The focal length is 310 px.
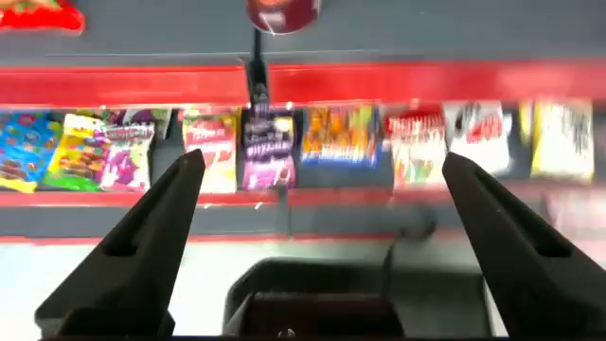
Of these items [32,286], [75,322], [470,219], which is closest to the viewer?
[75,322]

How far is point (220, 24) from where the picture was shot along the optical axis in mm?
273

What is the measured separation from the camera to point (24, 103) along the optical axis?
0.293m

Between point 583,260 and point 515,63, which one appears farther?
point 515,63

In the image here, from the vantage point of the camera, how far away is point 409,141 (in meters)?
0.648

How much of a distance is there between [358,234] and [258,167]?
10.18 inches

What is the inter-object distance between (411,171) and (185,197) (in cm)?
60.8

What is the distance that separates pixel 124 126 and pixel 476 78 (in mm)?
659

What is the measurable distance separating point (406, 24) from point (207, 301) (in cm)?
84.3

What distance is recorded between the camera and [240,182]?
0.647 m

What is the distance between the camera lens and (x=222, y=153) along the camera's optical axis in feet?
2.119

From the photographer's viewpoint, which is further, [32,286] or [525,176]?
[32,286]

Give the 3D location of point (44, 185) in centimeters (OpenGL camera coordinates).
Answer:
(-56.5, -1.9, -66.4)

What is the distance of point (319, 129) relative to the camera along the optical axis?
65.0cm

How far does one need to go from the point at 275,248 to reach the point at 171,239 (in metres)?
0.597

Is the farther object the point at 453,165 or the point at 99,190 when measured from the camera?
the point at 99,190

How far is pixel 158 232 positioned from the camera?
85 millimetres

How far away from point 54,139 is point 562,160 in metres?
1.096

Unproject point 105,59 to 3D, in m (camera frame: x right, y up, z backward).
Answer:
(-0.174, 0.102, -0.267)

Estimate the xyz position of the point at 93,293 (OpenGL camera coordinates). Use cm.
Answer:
(-4.6, -2.6, -6.7)

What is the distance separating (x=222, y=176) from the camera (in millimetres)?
644

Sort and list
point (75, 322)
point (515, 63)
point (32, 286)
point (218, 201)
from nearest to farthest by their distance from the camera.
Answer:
point (75, 322), point (515, 63), point (218, 201), point (32, 286)

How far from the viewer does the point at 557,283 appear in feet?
0.240
